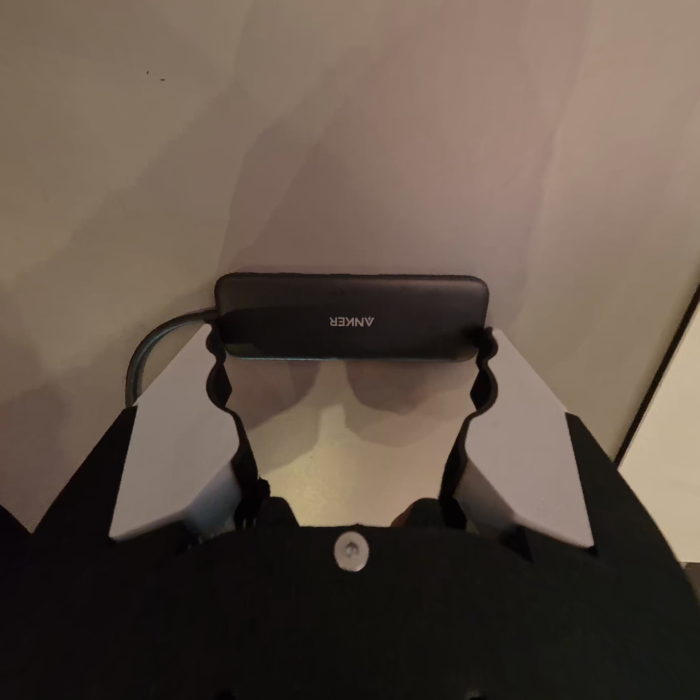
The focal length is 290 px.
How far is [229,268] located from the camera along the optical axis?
13.5cm

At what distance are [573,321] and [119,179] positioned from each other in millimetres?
212

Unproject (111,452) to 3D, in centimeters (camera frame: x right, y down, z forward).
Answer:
(-5.7, 2.4, 7.0)

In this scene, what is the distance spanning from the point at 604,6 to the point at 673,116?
1.89 inches

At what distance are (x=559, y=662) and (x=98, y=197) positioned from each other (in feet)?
0.628

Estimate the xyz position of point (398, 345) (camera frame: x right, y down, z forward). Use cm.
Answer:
(2.3, -0.2, 13.7)

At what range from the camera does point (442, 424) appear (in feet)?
0.536

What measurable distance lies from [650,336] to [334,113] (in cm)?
17.9

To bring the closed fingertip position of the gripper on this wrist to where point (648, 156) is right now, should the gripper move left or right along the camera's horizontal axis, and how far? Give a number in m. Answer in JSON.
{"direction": "right", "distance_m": 0.119}

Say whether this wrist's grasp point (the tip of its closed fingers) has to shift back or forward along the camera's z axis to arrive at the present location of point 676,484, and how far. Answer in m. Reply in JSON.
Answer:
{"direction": "forward", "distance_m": 0.019}

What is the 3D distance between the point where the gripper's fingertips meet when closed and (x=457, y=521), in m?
0.128

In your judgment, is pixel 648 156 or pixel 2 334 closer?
pixel 648 156

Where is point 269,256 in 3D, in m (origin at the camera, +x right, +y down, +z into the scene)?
(-0.036, -0.042, 0.132)

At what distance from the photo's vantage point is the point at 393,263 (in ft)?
0.437

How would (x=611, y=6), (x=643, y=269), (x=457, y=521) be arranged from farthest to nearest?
(x=457, y=521) > (x=643, y=269) > (x=611, y=6)

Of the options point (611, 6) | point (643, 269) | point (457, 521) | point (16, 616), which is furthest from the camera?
point (457, 521)

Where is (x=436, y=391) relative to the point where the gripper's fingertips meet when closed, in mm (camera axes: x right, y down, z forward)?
(46, 37, 4)

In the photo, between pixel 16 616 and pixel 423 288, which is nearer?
pixel 16 616

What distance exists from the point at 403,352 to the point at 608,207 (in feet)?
0.345

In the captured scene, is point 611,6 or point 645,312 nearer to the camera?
point 611,6

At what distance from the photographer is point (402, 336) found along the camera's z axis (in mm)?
135

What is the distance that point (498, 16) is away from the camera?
0.103 meters

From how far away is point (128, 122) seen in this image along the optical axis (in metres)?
0.115

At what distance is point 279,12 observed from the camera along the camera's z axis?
10.3 cm

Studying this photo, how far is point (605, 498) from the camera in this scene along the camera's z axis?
2.44 inches

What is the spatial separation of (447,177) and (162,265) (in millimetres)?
131

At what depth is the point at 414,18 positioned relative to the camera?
0.340ft
